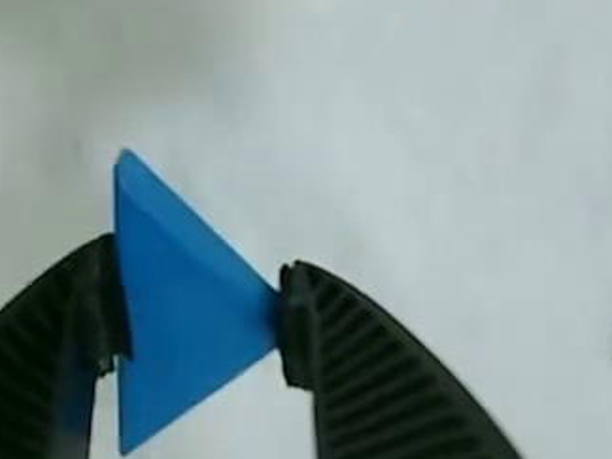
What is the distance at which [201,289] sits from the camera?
12.6 cm

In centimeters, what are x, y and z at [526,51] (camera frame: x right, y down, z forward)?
(3.6, -2.9, 14.5)

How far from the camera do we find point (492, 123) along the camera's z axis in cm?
15.3

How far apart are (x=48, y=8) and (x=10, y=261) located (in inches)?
2.26

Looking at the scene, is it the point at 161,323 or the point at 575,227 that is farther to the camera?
the point at 575,227

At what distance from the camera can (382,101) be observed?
0.492 feet

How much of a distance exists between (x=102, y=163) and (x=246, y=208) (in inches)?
1.13

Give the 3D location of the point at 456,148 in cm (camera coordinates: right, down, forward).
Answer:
(2.6, -1.5, 15.6)

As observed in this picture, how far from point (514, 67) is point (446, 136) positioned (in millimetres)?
17

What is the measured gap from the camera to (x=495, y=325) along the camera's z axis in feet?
0.59

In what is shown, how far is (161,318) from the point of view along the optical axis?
0.13m

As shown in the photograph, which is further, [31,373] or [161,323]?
[161,323]

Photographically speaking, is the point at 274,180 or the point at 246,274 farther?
the point at 274,180

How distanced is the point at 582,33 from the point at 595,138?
20 mm

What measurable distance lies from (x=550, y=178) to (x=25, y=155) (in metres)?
0.10

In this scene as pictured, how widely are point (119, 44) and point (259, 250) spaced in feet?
0.16

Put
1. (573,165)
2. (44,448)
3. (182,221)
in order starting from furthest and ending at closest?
1. (573,165)
2. (182,221)
3. (44,448)

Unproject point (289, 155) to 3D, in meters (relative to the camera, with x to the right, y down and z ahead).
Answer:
(-0.003, -0.013, 0.157)

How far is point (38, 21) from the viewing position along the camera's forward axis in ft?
0.46

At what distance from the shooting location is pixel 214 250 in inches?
4.98

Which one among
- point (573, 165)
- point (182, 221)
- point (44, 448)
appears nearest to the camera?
point (44, 448)

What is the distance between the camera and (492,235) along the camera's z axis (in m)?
0.17

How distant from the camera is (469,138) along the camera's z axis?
0.15 meters
